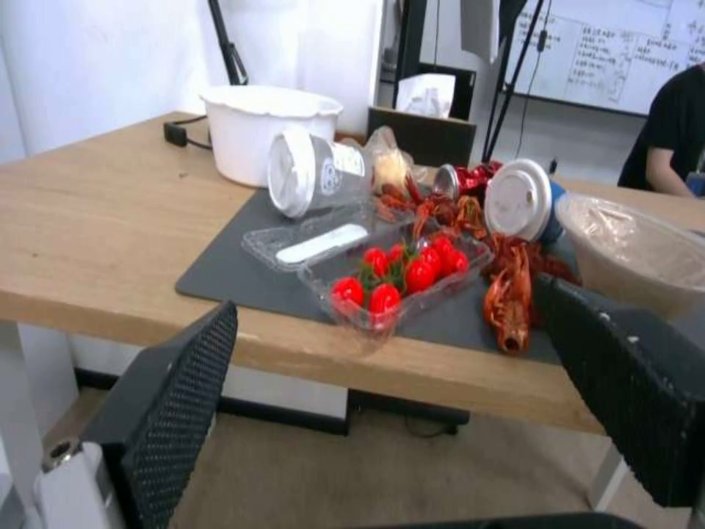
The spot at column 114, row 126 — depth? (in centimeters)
88.0
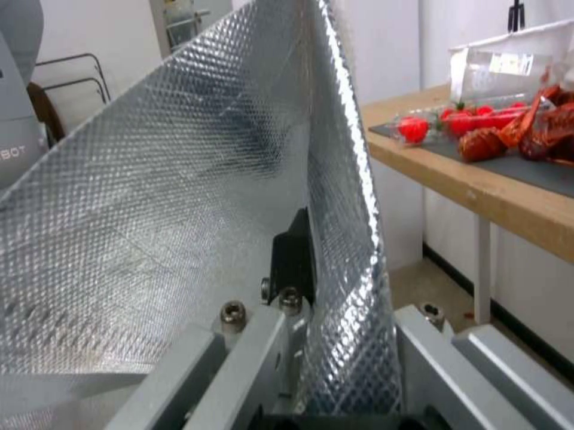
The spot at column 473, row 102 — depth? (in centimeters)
52.2
